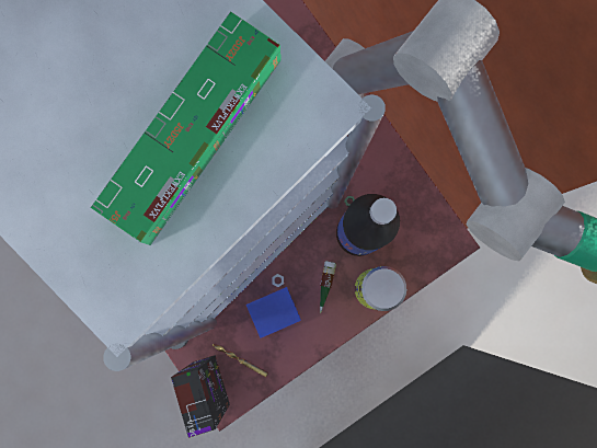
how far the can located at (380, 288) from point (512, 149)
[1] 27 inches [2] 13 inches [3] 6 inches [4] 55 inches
2
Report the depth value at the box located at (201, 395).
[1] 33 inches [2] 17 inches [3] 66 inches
1
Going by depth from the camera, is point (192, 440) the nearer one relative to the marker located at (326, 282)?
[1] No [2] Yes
1
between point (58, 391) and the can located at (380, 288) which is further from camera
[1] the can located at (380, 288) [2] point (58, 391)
2
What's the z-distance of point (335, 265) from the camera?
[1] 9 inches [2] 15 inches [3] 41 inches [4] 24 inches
3
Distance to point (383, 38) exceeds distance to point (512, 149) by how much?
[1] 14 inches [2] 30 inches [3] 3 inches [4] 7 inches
2
